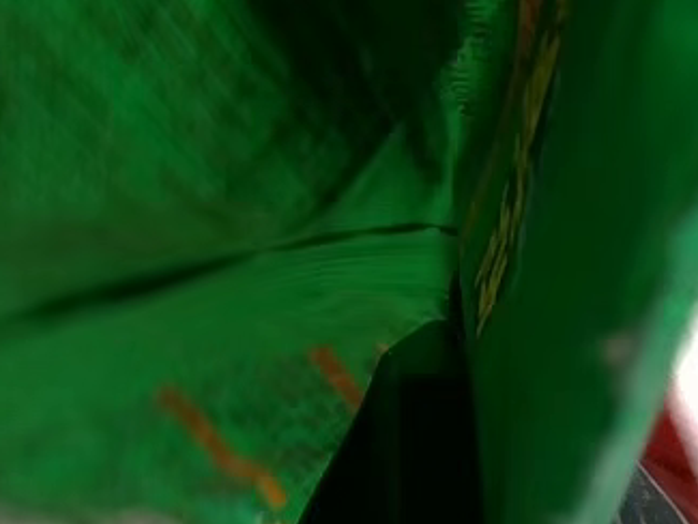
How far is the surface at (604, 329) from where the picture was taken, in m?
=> around 0.066 m
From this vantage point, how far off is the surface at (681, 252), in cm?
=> around 6.4 cm
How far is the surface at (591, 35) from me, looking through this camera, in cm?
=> around 7.1 cm
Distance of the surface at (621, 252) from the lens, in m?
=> around 0.066 m
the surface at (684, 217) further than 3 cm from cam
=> yes
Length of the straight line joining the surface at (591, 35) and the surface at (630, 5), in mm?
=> around 5 mm
